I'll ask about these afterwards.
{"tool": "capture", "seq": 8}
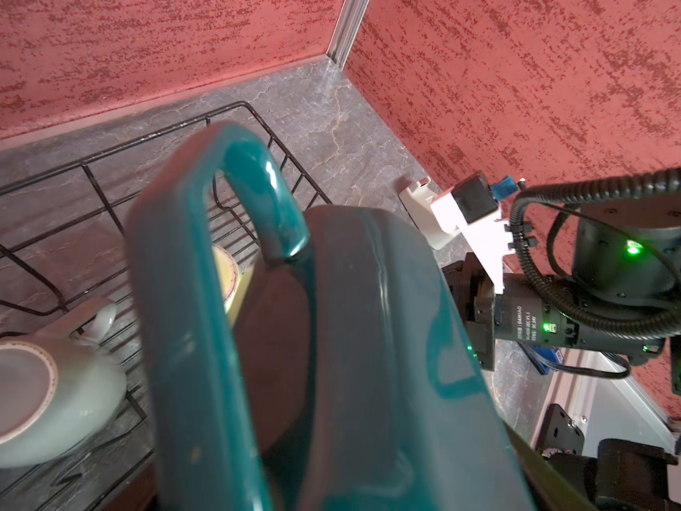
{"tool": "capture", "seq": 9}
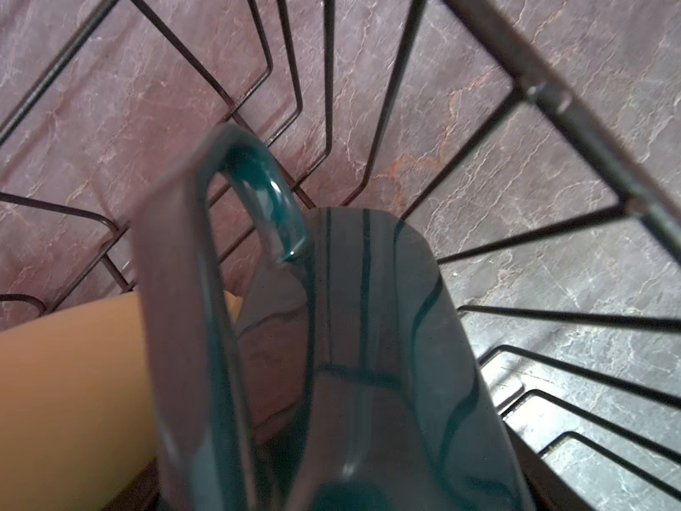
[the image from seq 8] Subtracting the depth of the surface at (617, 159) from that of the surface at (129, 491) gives -374 mm.
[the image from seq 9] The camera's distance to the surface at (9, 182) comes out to 201 mm.
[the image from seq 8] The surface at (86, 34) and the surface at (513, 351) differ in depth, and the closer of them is the surface at (86, 34).
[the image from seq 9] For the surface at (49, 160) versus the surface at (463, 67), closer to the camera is the surface at (463, 67).
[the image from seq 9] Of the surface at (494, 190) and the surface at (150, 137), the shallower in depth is the surface at (494, 190).
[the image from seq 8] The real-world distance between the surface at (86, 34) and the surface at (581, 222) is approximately 499 mm.
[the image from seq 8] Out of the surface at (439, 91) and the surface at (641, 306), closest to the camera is the surface at (641, 306).
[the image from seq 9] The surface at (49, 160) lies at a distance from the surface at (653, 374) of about 388 mm.
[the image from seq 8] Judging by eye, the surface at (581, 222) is 186 mm from the camera.
